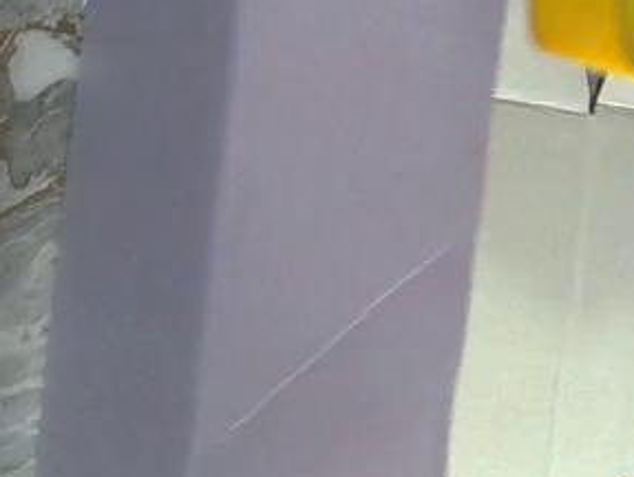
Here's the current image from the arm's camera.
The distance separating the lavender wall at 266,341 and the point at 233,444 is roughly 0.6 inches.
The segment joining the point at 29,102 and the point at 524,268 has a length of 6.9 inches.
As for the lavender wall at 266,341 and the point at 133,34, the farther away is the point at 133,34.
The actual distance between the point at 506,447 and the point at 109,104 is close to 7.7 inches.
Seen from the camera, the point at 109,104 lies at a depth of 7.2 inches.
